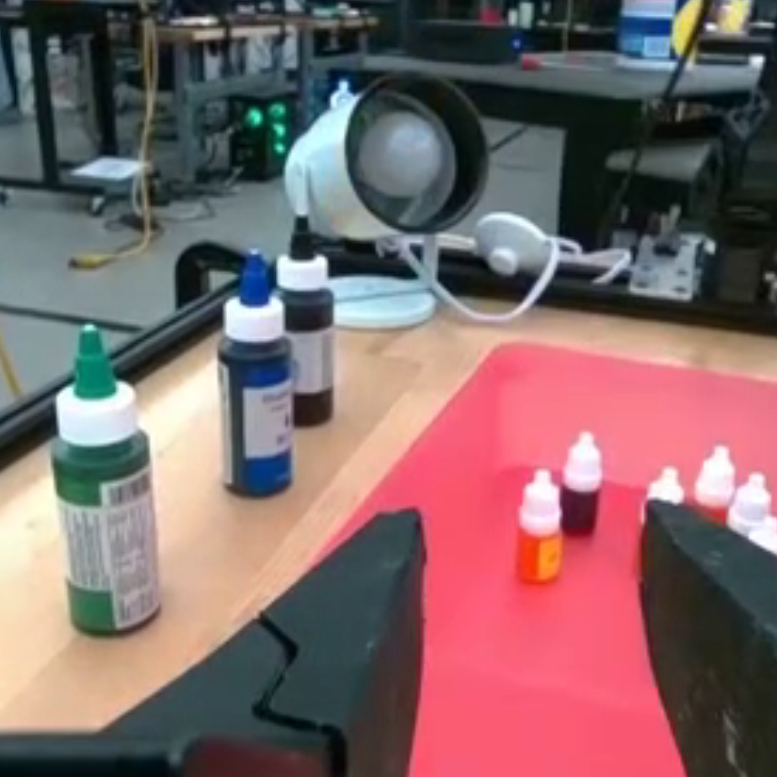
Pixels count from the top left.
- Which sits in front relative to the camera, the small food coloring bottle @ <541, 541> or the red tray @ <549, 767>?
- The red tray
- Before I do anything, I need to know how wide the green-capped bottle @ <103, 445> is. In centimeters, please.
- About 3.2 cm
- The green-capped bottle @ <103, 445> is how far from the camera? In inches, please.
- About 12.6 in
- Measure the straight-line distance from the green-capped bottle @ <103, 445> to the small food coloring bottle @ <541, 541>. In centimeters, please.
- About 17.6 cm
